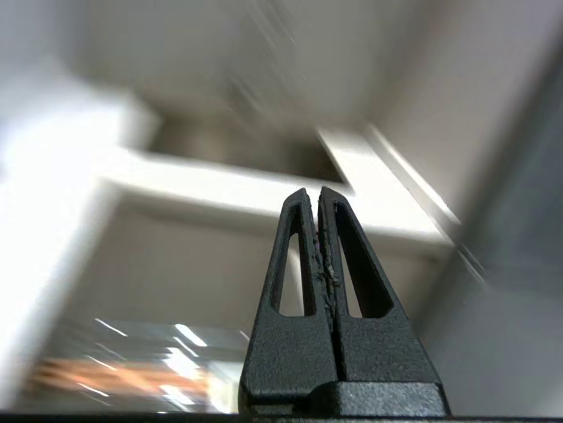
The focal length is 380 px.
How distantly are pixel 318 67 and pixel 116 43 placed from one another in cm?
61.7

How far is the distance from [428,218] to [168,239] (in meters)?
0.541

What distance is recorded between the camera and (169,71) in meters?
1.196

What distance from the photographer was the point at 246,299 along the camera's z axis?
2.886 feet

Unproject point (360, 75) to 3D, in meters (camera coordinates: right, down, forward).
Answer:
(0.260, -0.447, 1.271)

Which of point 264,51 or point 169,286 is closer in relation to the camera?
point 169,286

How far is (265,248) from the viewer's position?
2.562 ft

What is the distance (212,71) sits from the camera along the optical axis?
121.2 cm

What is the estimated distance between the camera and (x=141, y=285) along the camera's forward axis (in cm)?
79.7

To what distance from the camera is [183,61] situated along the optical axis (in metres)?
1.186

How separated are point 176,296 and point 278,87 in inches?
30.13

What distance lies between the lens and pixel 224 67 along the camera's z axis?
1.209 m

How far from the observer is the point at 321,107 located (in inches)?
51.81

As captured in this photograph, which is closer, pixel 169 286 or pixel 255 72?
pixel 169 286

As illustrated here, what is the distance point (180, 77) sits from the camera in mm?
1211

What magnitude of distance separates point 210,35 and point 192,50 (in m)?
0.071

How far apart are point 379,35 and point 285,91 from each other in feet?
1.107

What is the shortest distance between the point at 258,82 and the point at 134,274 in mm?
754

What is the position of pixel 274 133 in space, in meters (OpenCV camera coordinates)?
(-0.023, -0.233, 1.147)

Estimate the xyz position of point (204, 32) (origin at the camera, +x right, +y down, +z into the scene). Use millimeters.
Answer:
(-231, -536, 1147)
